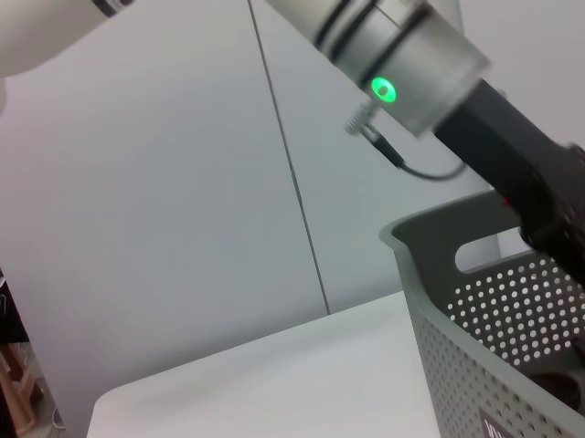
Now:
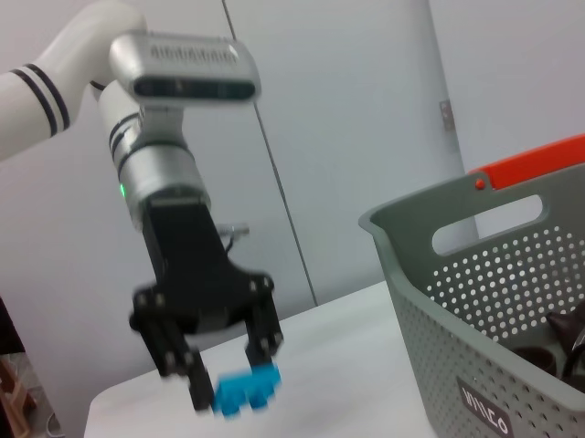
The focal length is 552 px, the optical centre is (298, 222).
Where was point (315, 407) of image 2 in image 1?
[324, 422]
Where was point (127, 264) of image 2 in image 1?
[138, 262]
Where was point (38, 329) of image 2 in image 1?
[46, 325]
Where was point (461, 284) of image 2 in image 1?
[483, 303]
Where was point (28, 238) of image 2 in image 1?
[40, 232]
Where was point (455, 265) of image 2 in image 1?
[478, 283]
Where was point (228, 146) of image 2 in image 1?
[246, 147]
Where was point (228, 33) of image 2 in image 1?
[251, 32]
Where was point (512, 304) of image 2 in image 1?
[536, 326]
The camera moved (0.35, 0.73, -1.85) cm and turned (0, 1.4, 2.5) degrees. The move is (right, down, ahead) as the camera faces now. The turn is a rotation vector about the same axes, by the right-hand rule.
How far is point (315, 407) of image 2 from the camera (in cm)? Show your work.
Same point in image 1: (324, 422)
Lens distortion: small
Without the rotation = (324, 422) rotated by (0, -1.4, -2.5) degrees = (319, 421)
Shift in y = 421 - 407 = 14 px
Pixels from centre = 421 - 222 = 199 px
Depth = (focal length * move down - pixels from centre * move ahead) / shift = (552 * 0.73 - 199 * (-1.85)) / 14 = (402.96 - (-368.15)) / 14 = 771.11 / 14 = 55.1 cm
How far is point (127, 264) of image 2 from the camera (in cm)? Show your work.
Same point in image 1: (138, 262)
Lens distortion: small
Without the rotation = (138, 262) rotated by (0, -1.4, -2.5) degrees = (125, 270)
Shift in y = 270 - 264 = 6 px, too small to triangulate
Estimated depth: about 79.1 cm
